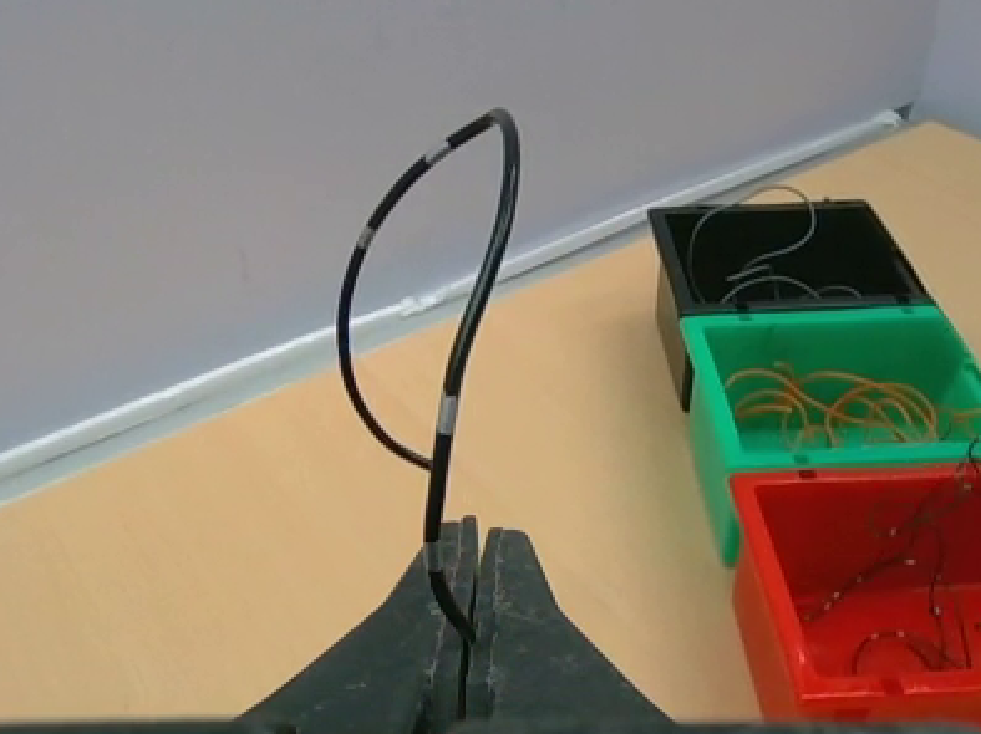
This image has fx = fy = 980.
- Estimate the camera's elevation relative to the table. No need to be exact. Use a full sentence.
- The camera is 38 cm above the table.
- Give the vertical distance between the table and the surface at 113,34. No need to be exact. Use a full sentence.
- Relative to the table, the height of the surface at 113,34 is 22 cm.
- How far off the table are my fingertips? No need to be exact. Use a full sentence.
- To bring its tips level with the table, the hand must descend 27 cm.
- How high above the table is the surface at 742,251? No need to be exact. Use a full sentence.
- The surface at 742,251 is 6 cm above the table.
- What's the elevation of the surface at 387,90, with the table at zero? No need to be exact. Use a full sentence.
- Relative to the table, the height of the surface at 387,90 is 15 cm.
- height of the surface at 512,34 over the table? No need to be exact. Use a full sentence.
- The surface at 512,34 is 17 cm above the table.
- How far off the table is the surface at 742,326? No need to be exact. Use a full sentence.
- The surface at 742,326 is 8 cm above the table.
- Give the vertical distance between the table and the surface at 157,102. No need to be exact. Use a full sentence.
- The surface at 157,102 is 18 cm above the table.
